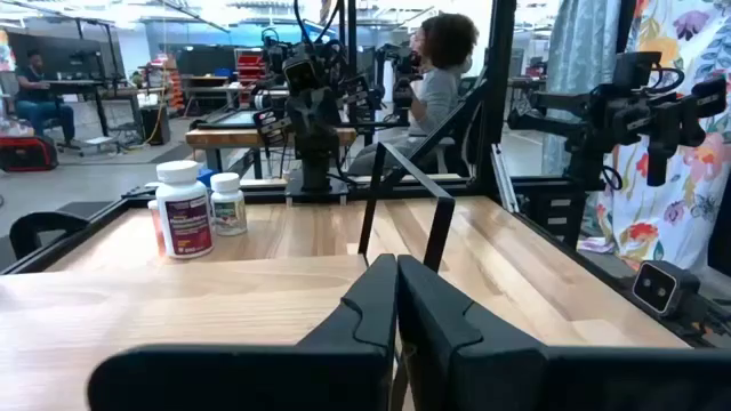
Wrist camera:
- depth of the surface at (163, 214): 493 mm
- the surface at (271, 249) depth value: 547 mm
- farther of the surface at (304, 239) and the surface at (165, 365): The surface at (304, 239)
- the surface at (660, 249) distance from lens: 1900 mm
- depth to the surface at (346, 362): 34 mm
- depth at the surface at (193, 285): 369 mm
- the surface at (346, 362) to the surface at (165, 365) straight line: 17 mm
